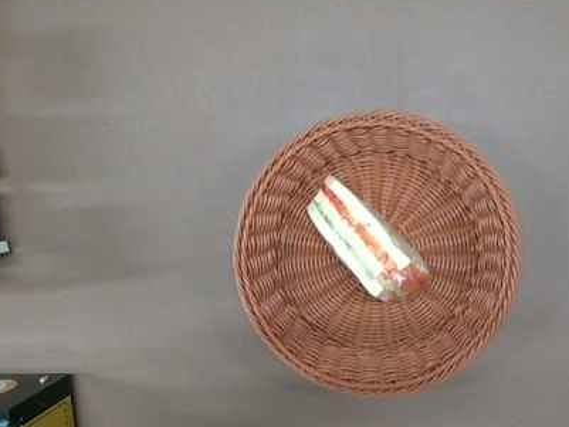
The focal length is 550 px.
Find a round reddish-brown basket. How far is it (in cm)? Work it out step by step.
Pixel: (281, 294)
Endpoints: (234, 273), (518, 233)
Apparent span = √((518 - 234)² + (273 - 233)²) = 287 px
Actual span ≈ 29.0 cm
Distance = focal length × actual span / apparent span = 550 × 29.0 / 287 = 55.6 cm
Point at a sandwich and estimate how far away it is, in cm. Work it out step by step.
Pixel: (366, 240)
Endpoints: (343, 262), (383, 222)
Apparent span = √((383 - 343)² + (262 - 222)²) = 57 px
Actual span ≈ 5.3 cm
Distance = focal length × actual span / apparent span = 550 × 5.3 / 57 = 51.1 cm
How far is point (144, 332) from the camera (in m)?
0.638
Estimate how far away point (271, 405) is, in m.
0.647
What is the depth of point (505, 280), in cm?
55.9
